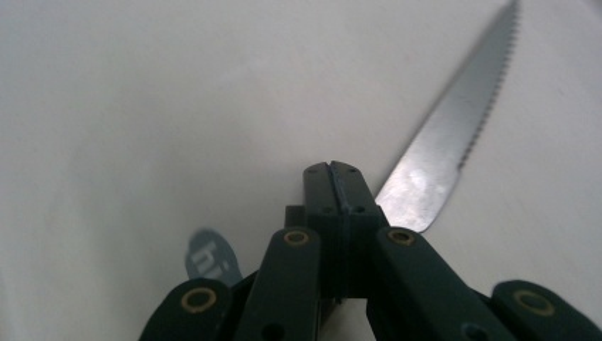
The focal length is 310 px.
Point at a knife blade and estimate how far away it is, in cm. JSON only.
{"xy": [456, 135], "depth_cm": 11.2}
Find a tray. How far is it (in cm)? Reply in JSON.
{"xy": [144, 107], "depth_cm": 12.6}
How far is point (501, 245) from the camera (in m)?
0.102
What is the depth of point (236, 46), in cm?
12.8
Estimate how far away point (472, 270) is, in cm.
10.1
